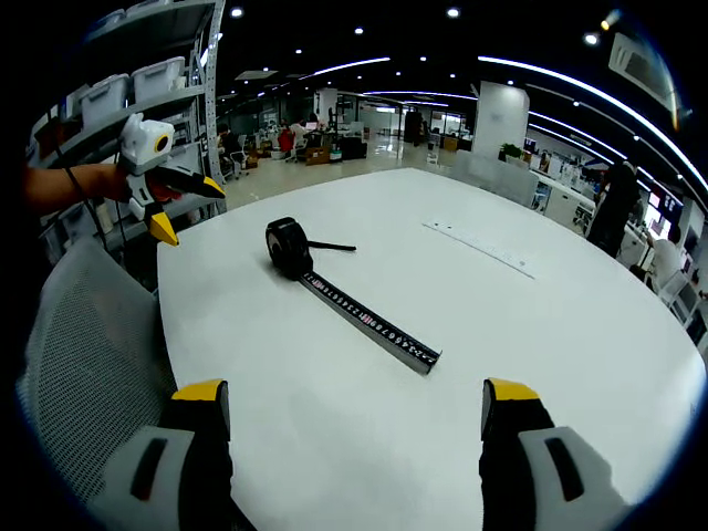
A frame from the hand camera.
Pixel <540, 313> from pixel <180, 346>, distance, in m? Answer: 0.58 m.
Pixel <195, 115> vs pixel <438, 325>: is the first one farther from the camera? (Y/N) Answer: Y.
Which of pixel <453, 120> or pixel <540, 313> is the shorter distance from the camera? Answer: Pixel <540, 313>.
